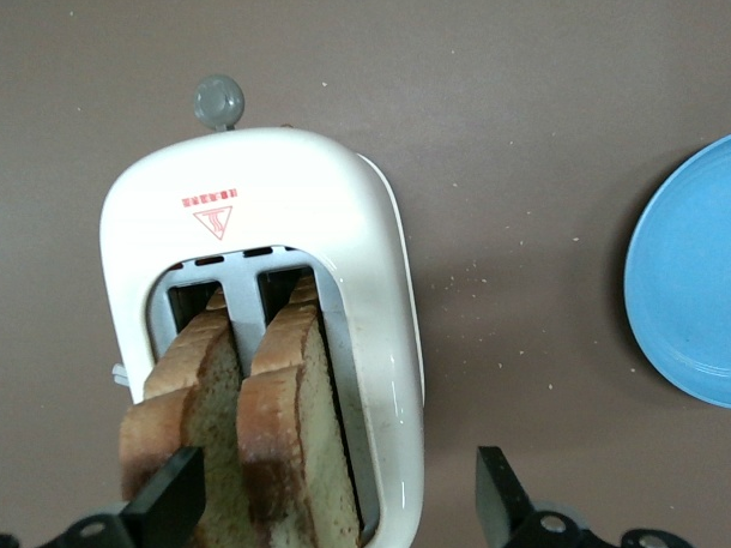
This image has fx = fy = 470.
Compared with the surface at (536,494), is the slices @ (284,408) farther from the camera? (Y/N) N
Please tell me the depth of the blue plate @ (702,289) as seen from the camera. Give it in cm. 33.0 cm
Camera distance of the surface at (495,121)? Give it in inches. 13.1 in
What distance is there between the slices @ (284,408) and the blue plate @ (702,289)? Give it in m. 0.329 m
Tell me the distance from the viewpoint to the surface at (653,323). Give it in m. 0.333 m
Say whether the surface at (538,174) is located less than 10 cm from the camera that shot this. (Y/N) N
